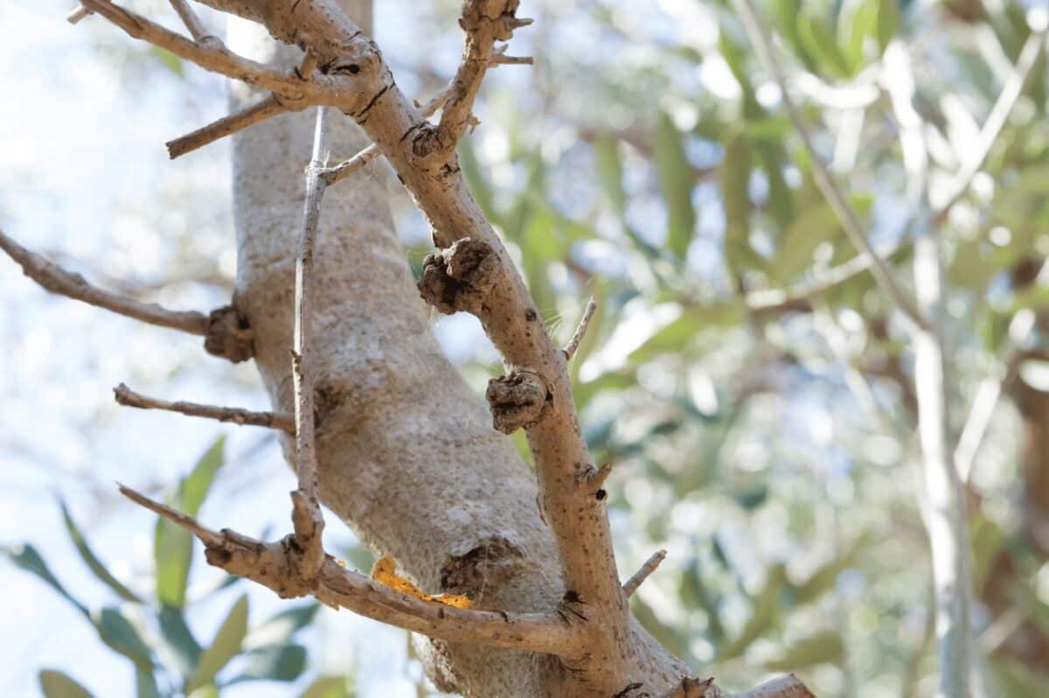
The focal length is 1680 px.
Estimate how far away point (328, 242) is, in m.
0.987
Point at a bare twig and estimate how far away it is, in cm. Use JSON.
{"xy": [304, 362], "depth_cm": 71.0}
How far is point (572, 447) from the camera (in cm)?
74.5
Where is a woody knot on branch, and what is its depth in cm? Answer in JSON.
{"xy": [460, 276], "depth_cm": 72.6}
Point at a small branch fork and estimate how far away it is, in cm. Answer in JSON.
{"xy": [365, 589], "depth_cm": 66.6}
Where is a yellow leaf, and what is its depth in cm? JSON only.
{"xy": [410, 589], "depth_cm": 76.4}
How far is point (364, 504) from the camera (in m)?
0.895
